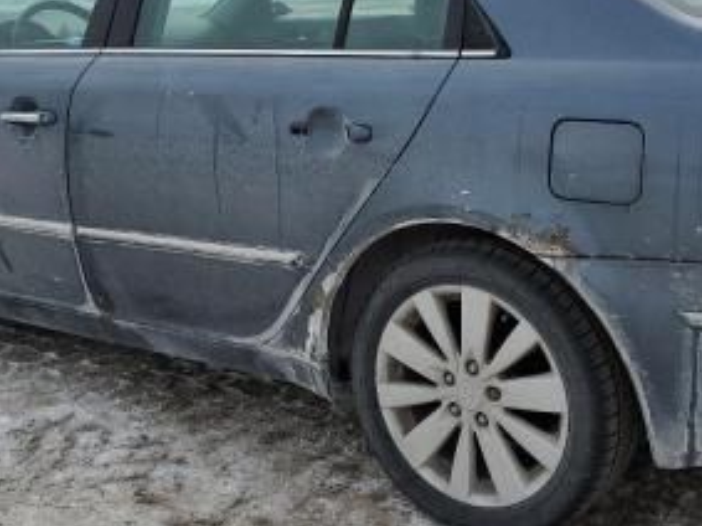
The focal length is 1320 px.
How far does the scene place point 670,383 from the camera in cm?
263

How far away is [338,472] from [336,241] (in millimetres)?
674

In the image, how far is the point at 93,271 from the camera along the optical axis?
3.62 meters

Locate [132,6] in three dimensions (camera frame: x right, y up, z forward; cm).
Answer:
(-58, 69, 357)

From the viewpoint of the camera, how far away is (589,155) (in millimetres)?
2628

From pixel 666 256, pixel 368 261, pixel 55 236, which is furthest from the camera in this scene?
pixel 55 236

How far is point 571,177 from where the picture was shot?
8.68 ft

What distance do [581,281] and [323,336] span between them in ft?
2.46

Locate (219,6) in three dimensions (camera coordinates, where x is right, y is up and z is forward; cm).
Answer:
(-34, 66, 342)

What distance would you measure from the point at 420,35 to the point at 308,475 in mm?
1158

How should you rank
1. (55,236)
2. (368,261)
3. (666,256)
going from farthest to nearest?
(55,236)
(368,261)
(666,256)

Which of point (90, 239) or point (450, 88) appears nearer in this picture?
point (450, 88)

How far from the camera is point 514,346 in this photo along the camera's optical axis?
2.81 metres

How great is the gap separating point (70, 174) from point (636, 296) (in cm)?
166

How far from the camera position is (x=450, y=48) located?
2.89m

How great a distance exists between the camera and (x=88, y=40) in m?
3.64

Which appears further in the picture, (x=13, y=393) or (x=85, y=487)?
(x=13, y=393)

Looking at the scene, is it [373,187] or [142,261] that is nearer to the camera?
[373,187]

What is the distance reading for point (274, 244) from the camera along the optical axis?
317 cm

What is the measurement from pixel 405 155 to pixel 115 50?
1060mm

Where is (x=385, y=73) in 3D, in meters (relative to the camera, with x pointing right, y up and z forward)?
(0.08, 0.43, 2.97)

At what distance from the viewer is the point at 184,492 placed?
331 centimetres

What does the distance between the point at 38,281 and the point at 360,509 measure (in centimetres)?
121
